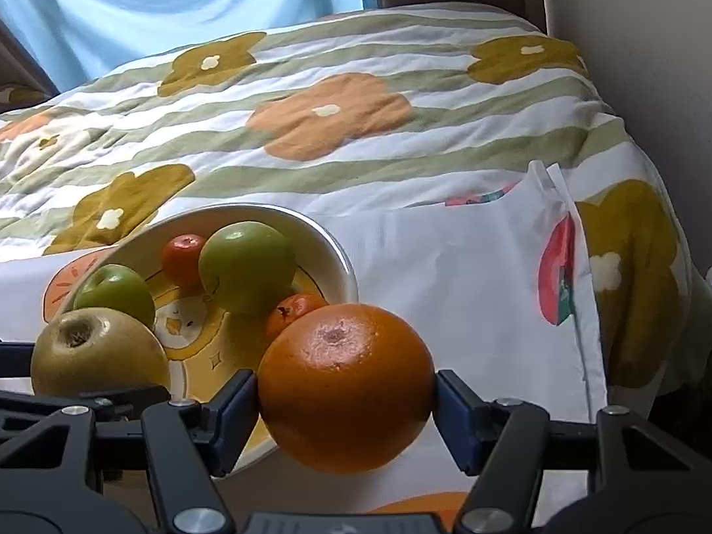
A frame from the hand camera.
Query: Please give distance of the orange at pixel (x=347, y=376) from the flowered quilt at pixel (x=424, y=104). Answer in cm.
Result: 74.7 cm
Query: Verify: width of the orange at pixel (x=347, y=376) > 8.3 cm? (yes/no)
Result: no
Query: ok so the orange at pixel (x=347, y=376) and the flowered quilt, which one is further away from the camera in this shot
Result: the flowered quilt
